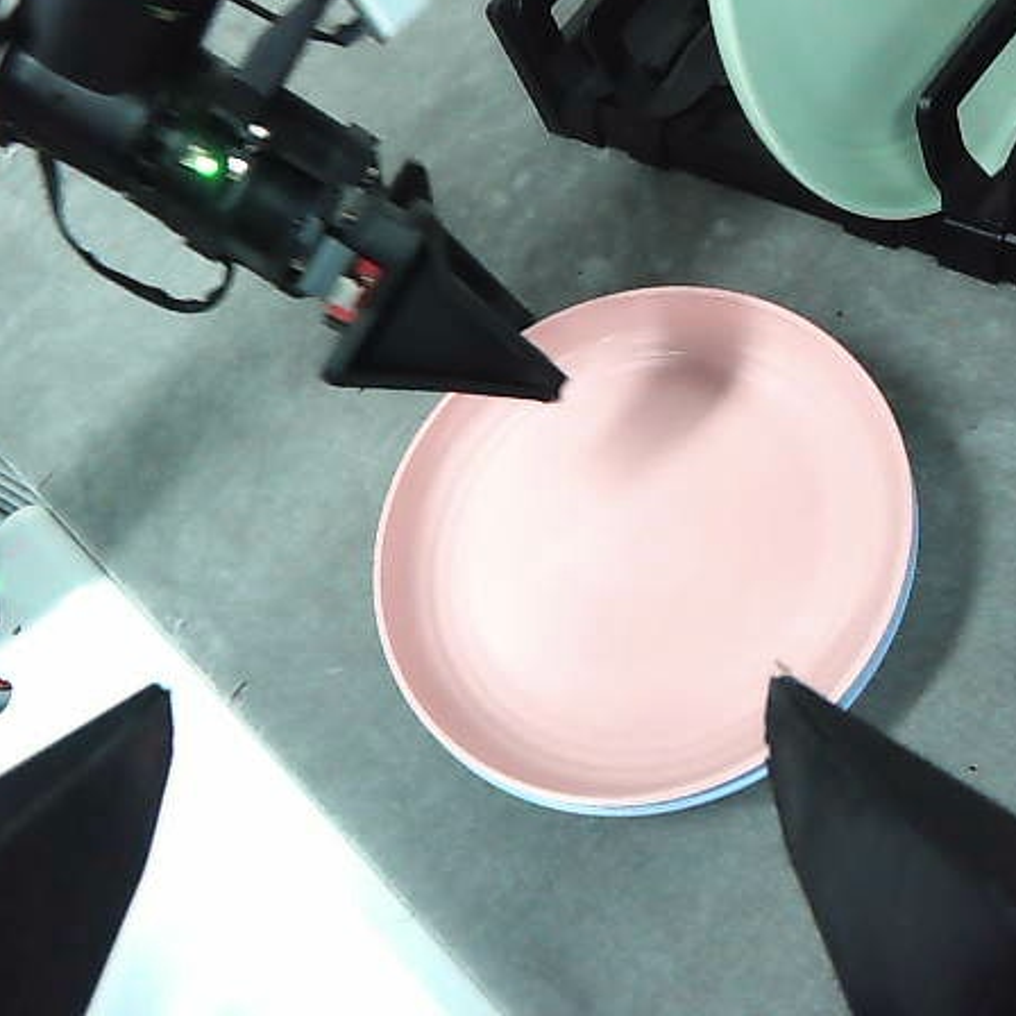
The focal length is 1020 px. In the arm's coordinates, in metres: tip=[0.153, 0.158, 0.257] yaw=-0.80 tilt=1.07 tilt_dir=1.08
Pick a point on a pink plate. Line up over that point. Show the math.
Pink plate: at (656, 565)
Where the gripper would land: (869, 1002)
Gap right in the picture: about -0.043 m
Gap up in the picture: about 0.146 m
Picture right, in the arm's axes = (cos(yaw), sin(yaw)) = (cos(-0.80), sin(-0.80)) = (0.697, -0.717)
Picture up, in the arm's axes = (-sin(yaw), cos(yaw)) = (0.717, 0.697)
Move = gap right * picture right + gap up * picture up = -0.043 * (0.697, -0.717) + 0.146 * (0.717, 0.697) = (0.075, 0.133) m
Target = tip + move = (0.153, 0.158) + (0.075, 0.133) = (0.228, 0.291) m
Length of the move = sqrt(0.075^2 + 0.133^2) = 0.153 m
Lined up already (within 0.02 m)? 0.153 >= 0.02, so no
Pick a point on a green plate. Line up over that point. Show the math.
Green plate: at (860, 44)
Where the gripper would land: (869, 1002)
Gap right in the picture: about 0.076 m
Gap up in the picture: about 0.289 m
Picture right, in the arm's axes = (cos(yaw), sin(yaw)) = (cos(-0.80), sin(-0.80)) = (0.697, -0.717)
Picture up, in the arm's axes = (-sin(yaw), cos(yaw)) = (0.717, 0.697)
Move = gap right * picture right + gap up * picture up = 0.076 * (0.697, -0.717) + 0.289 * (0.717, 0.697) = (0.260, 0.147) m
Target = tip + move = (0.153, 0.158) + (0.260, 0.147) = (0.413, 0.305) m
Length of the move = sqrt(0.260^2 + 0.147^2) = 0.299 m
Lined up already (within 0.02 m)? 0.299 >= 0.02, so no
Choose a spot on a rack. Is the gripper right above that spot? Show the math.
Rack: at (611, 30)
Where the gripper would land: (869, 1002)
Gap right in the picture: about -0.016 m
Gap up in the picture: about 0.385 m
Picture right, in the arm's axes = (cos(yaw), sin(yaw)) = (cos(-0.80), sin(-0.80)) = (0.697, -0.717)
Picture up, in the arm's axes = (-sin(yaw), cos(yaw)) = (0.717, 0.697)
Move = gap right * picture right + gap up * picture up = -0.016 * (0.697, -0.717) + 0.385 * (0.717, 0.697) = (0.265, 0.280) m
Target = tip + move = (0.153, 0.158) + (0.265, 0.280) = (0.418, 0.438) m
Length of the move = sqrt(0.265^2 + 0.280^2) = 0.386 m
Lined up (within 0.02 m)? 0.386 >= 0.02, so no
